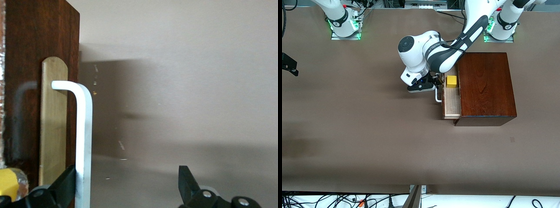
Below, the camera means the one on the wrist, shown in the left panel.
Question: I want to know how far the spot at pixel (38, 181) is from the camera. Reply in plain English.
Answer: About 15 centimeters from the camera.

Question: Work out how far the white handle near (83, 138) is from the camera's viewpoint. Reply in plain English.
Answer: Estimated at 14 centimeters.

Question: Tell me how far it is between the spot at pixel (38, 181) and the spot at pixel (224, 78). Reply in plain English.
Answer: It comes to 26 centimeters.

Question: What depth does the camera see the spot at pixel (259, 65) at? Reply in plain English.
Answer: Around 23 centimeters.

